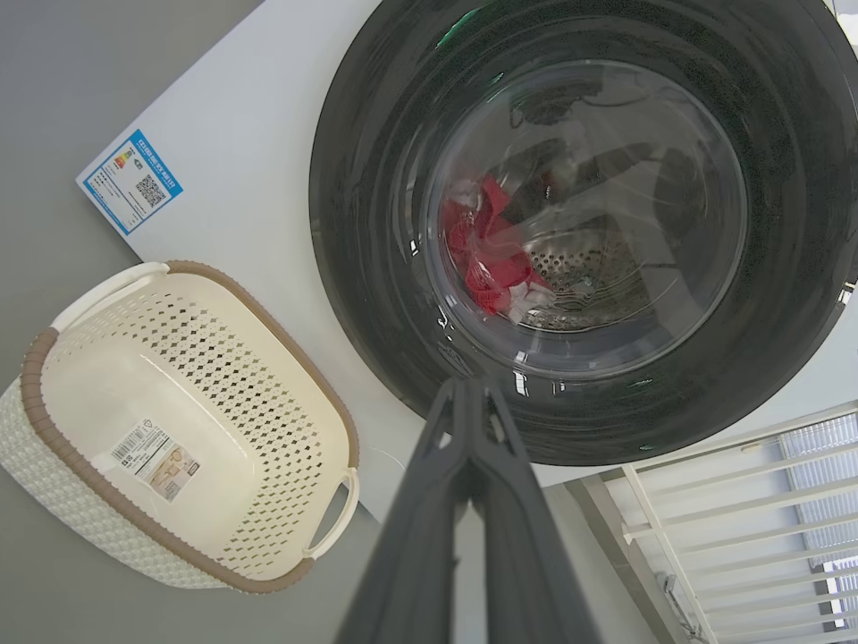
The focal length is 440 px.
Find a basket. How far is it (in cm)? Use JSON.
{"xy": [173, 427], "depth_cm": 44.6}
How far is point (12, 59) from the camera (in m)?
0.428
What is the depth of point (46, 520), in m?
0.327
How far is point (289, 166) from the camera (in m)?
0.393
